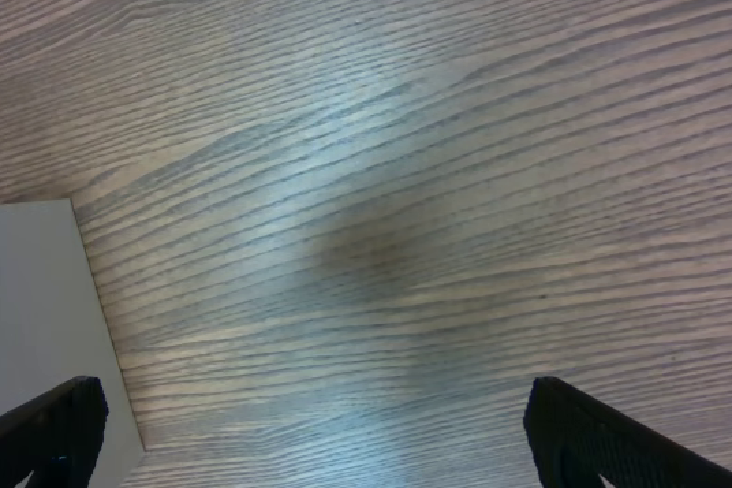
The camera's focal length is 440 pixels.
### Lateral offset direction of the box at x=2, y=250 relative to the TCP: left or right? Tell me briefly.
Pretty sure it's left.

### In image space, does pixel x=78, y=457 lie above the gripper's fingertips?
No.

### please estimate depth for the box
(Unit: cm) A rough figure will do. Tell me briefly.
I'd say 23 centimeters.

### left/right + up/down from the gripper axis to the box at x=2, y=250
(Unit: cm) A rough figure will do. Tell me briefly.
Go 16 centimeters to the left and 3 centimeters down.

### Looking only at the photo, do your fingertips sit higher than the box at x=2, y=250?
No.

